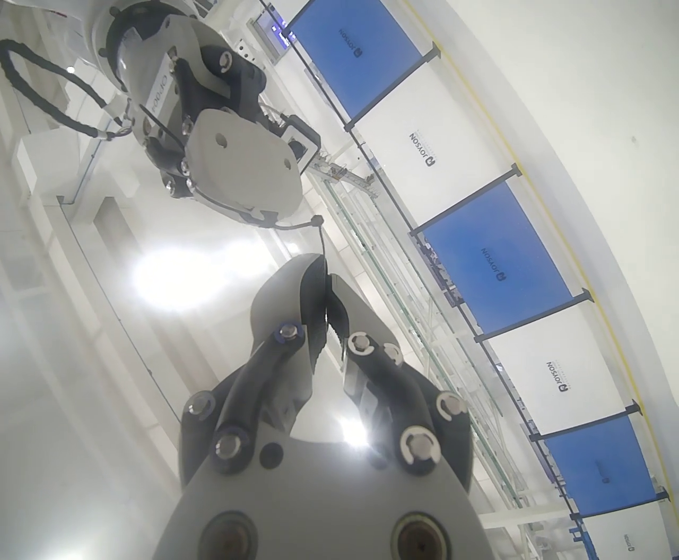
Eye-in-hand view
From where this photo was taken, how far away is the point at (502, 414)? 4.54 m
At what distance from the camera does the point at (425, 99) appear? 2.59 m
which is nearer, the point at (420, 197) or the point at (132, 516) The point at (420, 197)
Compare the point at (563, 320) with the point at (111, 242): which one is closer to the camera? The point at (563, 320)
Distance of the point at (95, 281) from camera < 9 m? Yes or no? Yes
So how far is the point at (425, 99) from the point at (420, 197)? 1.00 m
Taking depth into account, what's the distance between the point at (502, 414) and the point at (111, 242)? 8.36 m
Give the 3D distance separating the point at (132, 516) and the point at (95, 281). 3.84 m
